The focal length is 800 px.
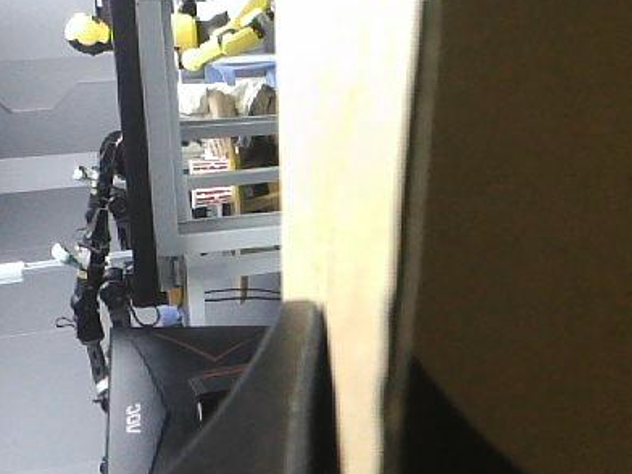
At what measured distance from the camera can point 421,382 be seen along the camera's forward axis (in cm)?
9.3

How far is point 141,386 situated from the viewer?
1880 mm

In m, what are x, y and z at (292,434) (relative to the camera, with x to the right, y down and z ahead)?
(-0.002, 0.020, 0.083)

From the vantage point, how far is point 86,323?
87.68 inches

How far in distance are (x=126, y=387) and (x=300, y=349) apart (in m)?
1.86

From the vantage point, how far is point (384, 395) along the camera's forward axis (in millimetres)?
89

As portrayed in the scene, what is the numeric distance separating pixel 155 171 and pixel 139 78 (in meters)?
0.24

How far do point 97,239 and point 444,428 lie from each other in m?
2.33

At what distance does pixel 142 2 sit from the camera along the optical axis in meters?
1.70

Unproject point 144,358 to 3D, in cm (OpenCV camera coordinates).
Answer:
(-40.9, 28.7, 196.3)

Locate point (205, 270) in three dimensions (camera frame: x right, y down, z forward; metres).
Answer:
(-0.306, 0.090, 2.239)

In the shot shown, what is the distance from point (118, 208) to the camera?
252.7cm

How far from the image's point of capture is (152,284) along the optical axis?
6.736 ft

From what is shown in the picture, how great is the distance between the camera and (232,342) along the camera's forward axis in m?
2.03

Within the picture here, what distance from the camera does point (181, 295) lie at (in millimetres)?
2388
